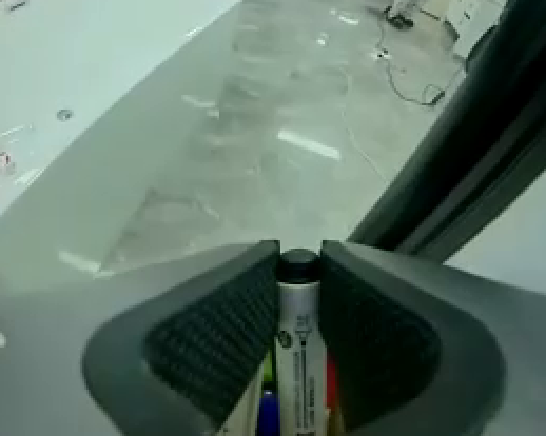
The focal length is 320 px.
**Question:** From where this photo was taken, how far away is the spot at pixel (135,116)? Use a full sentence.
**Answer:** Along the camera's viewing axis, the spot at pixel (135,116) is 89.3 cm out.

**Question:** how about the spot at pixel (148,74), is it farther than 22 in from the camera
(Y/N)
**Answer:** Y

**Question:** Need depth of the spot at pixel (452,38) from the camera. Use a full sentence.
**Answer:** The distance between the lens and the spot at pixel (452,38) is 310.6 cm.

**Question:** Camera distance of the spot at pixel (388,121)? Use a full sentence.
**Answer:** Looking through the camera, the spot at pixel (388,121) is about 187.0 cm away.

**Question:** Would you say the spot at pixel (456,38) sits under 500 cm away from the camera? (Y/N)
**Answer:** Y

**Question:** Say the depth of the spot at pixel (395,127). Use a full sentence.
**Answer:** Seen from the camera, the spot at pixel (395,127) lies at a depth of 184.6 cm.

